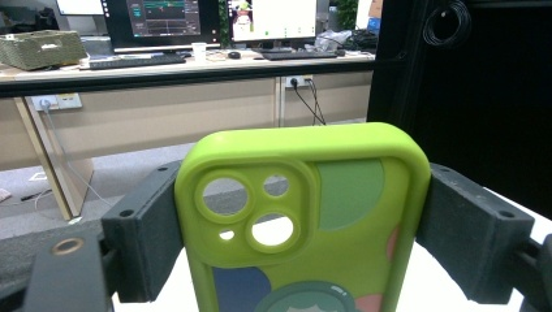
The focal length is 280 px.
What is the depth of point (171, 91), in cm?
146.6
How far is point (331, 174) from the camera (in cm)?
7.7
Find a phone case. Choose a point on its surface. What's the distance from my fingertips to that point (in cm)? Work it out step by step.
Where the fingertips would meet: at (299, 175), depth ≈ 11.4 cm
Phone case: at (300, 233), depth ≈ 8.2 cm
Ahead = object depth - fingertip depth = 8.2 - 11.4 = -3.2 cm
Right of the fingertips ≈ -0.2 cm
Down from the fingertips ≈ 1.5 cm
Distance = √(ahead² + right² + down²) = √((-3.2)² + (-0.2)² + 1.5²) = 3.5 cm
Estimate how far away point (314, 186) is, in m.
0.076
